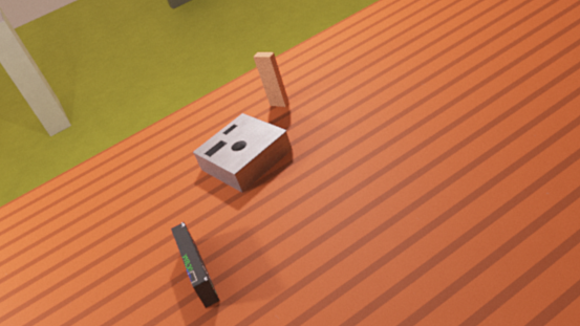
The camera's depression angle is 39°.
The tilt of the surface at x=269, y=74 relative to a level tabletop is 89°.
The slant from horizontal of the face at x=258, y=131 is 0°.
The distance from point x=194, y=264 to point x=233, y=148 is 238mm.
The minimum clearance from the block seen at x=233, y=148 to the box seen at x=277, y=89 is 75mm.
